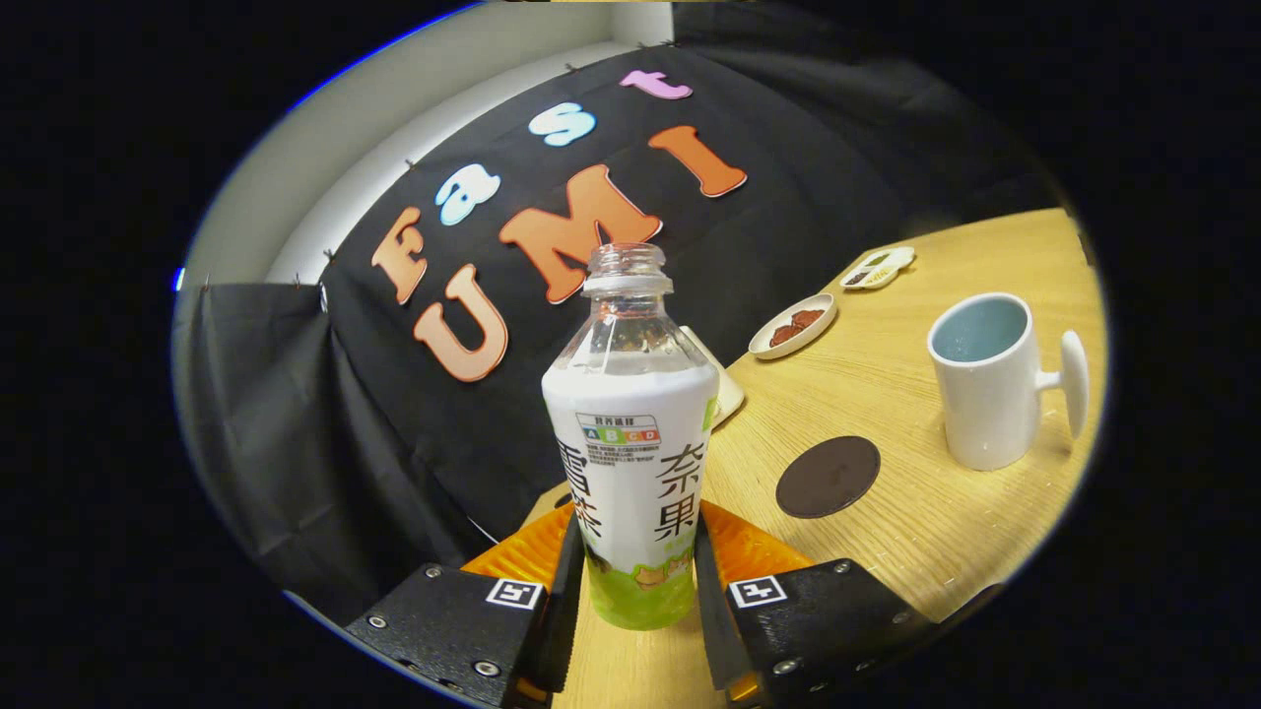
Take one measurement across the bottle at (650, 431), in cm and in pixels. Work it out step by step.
Real size ≈ 4.8 cm
Endpoints: (561, 453), (712, 417)
Size in the image = √((712 - 561)² + (453 - 417)²) = 155 px
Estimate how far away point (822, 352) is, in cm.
42.1
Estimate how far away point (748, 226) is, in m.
0.679
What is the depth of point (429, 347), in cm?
76.2
